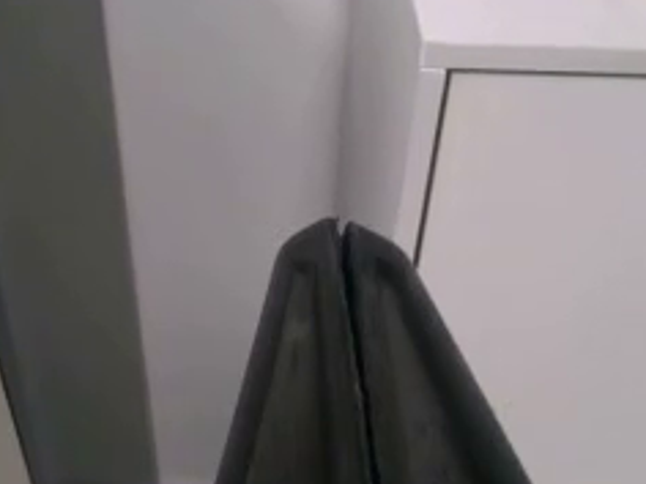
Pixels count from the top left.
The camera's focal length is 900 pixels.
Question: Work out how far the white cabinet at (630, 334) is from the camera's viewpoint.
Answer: That's 35.3 cm.

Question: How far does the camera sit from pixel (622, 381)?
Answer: I'd say 37.1 cm.

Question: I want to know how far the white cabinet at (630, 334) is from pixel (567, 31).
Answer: About 13.1 cm, straight-line.

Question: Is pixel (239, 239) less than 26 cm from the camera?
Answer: no

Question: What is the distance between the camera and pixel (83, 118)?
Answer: 45.9 cm or so.

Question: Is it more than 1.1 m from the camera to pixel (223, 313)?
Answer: no

